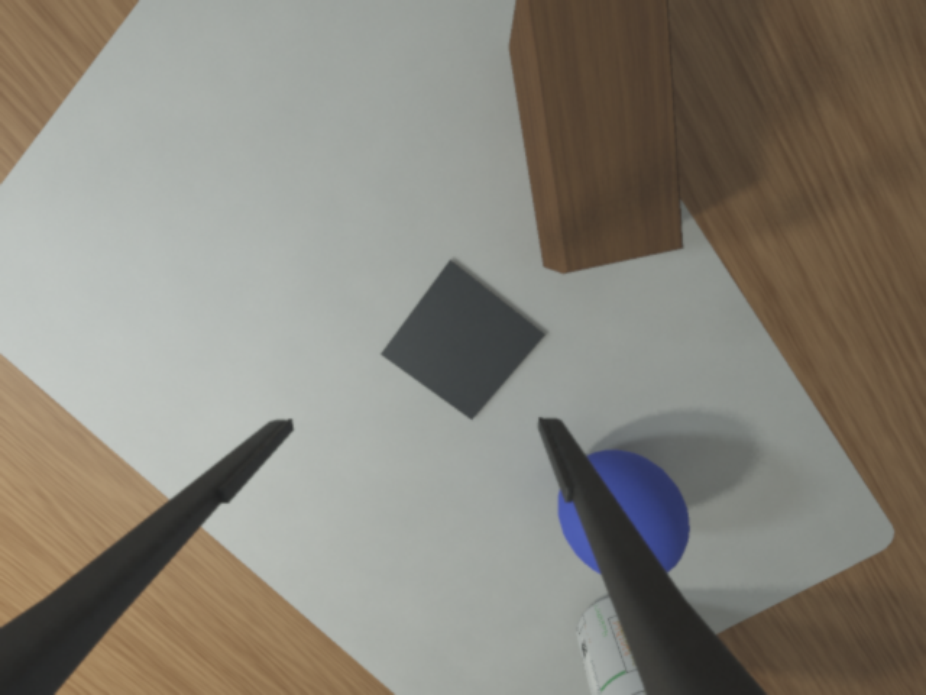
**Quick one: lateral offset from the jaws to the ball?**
99 millimeters to the right, more or less.

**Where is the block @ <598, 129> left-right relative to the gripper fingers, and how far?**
Looks like 65 millimeters to the right.

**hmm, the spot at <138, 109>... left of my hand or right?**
I'd say left.

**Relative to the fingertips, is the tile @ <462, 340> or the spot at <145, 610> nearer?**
That's the tile @ <462, 340>.

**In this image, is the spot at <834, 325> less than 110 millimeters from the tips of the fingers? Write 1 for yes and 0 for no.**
0

